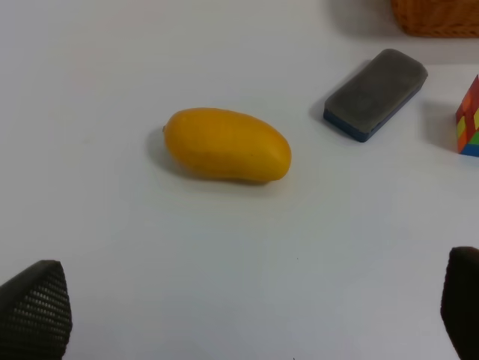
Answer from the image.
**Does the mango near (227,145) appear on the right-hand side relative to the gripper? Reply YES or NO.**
NO

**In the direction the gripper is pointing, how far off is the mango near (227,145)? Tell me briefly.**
Looking down the gripper's axis, the fingertips are behind the mango near (227,145) by 0.219 m.

